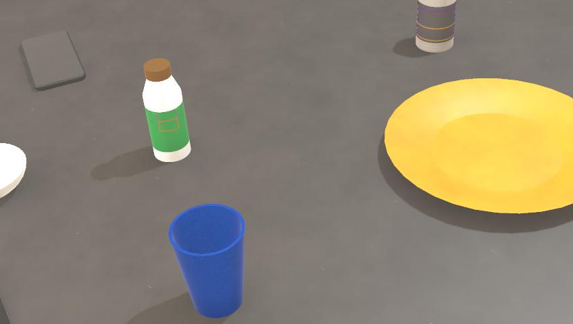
The phone at (52,61) and the plate at (486,144) are 0.623 metres apart.
In camera coordinates, the phone at (52,61) has a depth of 1.159 metres.
The distance from the camera to pixel (152,70) comes out to 0.901 metres.
The bottle at (165,112) and the cup at (212,270) sit about 0.266 metres from each other.
